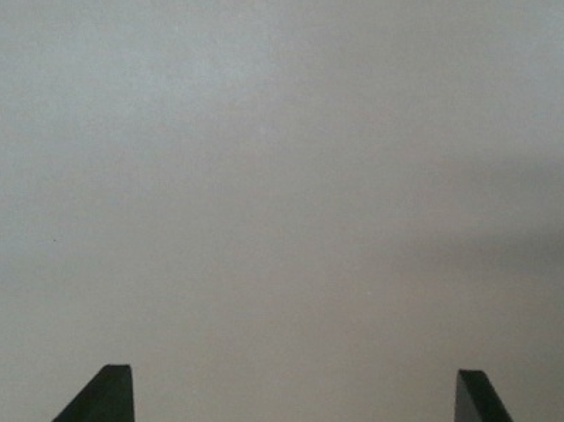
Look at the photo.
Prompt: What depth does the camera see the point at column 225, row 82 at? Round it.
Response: It's roughly 0.58 m from the lens.

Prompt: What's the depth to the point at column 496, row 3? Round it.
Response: It's about 0.53 m away.

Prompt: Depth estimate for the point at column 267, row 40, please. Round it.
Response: About 0.56 m.

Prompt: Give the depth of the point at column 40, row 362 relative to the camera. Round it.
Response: I'd estimate 0.66 m.

